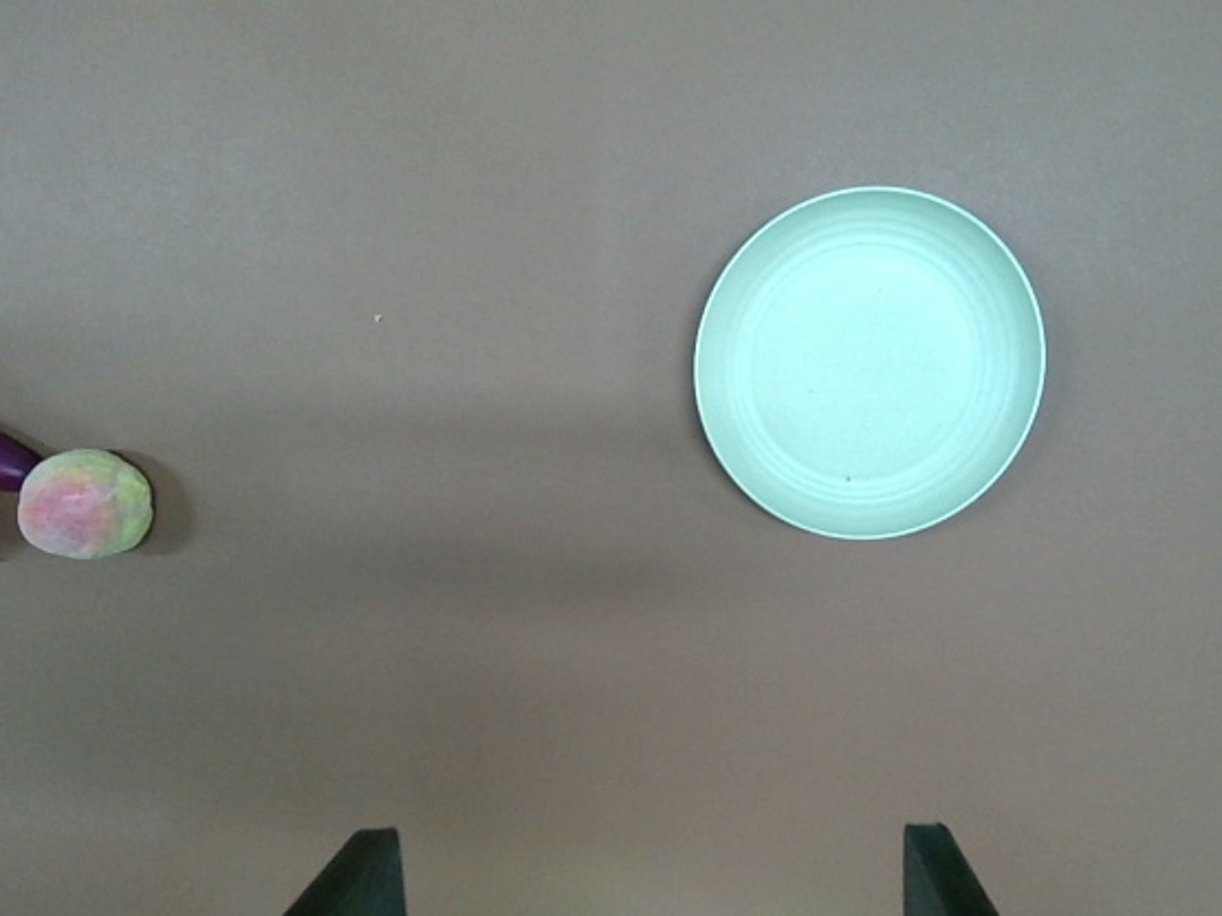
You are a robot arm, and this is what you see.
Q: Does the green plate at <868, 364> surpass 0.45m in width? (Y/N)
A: N
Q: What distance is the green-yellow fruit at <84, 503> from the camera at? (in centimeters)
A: 57.3cm
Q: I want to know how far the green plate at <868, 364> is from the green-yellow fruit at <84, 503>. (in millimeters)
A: 539mm
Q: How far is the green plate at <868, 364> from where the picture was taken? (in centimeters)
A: 57.0cm
